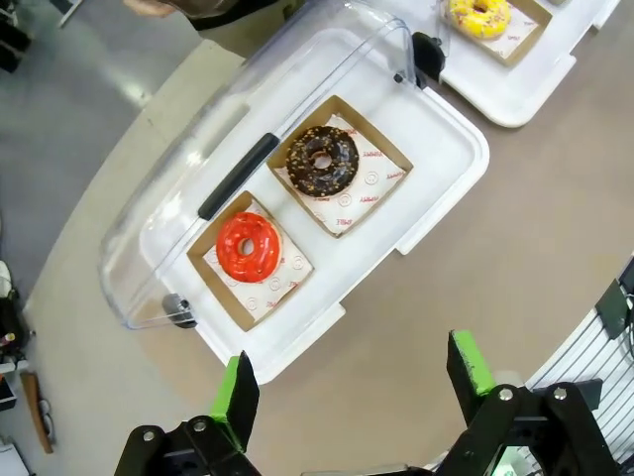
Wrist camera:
Relative to the camera, the red donut at (248,247) sits at a depth of 47.9 cm.
Relative to the camera, the chocolate donut at (323,160) sits at a depth of 44.5 cm.
Relative to the camera, the point at (218,380) sits at a depth of 49.8 cm.
Relative to the camera, the point at (234,124) sits at a depth of 30.7 cm.
Relative to the camera, the point at (399,87) sits at a depth of 43.2 cm.
Relative to the camera, the point at (501,180) sits at a depth of 41.6 cm.
The range from the camera to the point at (331,198) is 45.8 cm.
